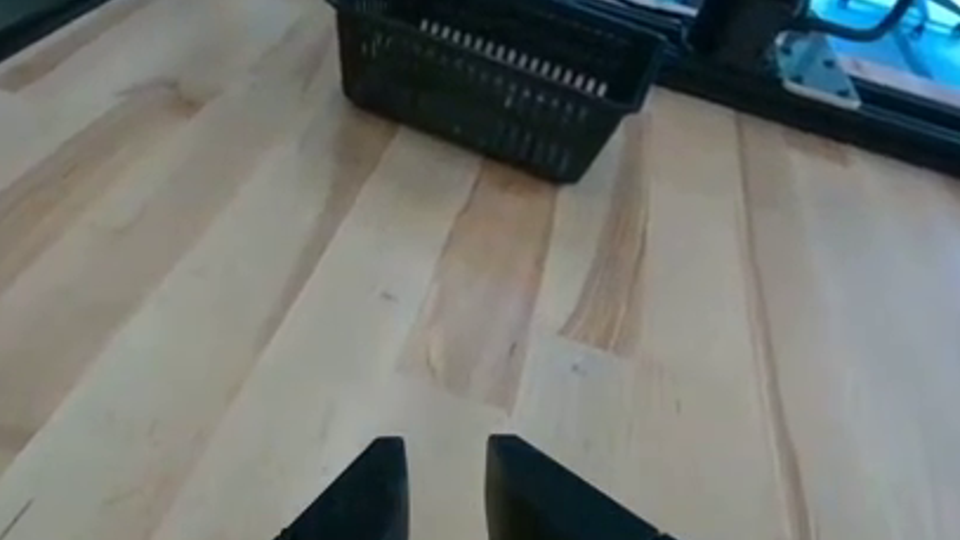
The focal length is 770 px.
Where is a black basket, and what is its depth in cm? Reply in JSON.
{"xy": [484, 62], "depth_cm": 35.8}
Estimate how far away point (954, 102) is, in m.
0.538
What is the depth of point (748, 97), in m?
0.494
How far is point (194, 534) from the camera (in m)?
0.214
